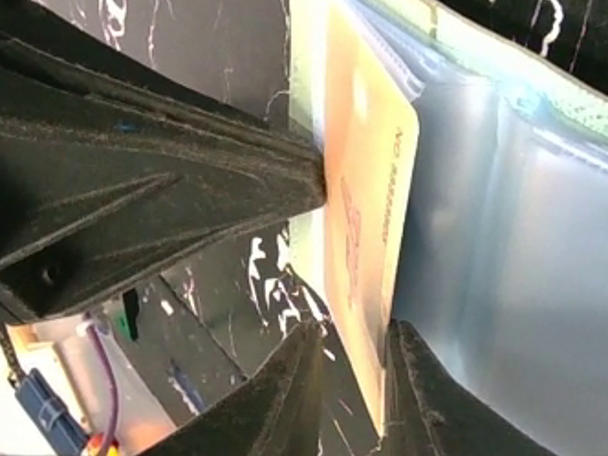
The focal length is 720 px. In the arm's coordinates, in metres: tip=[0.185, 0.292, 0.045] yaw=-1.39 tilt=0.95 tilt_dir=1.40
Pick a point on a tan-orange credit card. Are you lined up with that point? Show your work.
Tan-orange credit card: at (372, 127)
Spot straight below the gripper: (415, 308)
Error right in the picture ≈ -0.010 m
Error up in the picture ≈ 0.041 m
Picture right, in the arm's axes = (cos(yaw), sin(yaw)) = (cos(-1.39), sin(-1.39)) = (0.180, -0.984)
Picture up, in the arm's axes = (-sin(yaw), cos(yaw)) = (0.984, 0.180)
Move = error right × picture right + error up × picture up = -0.010 × (0.180, -0.984) + 0.041 × (0.984, 0.180) = (0.039, 0.017) m
Target = tip + move = (0.185, 0.292) + (0.039, 0.017) = (0.224, 0.309) m
Distance to move = √(0.039² + 0.017²) = 0.043 m
Lined up (within 0.02 m)? 0.043 ≥ 0.02, so no
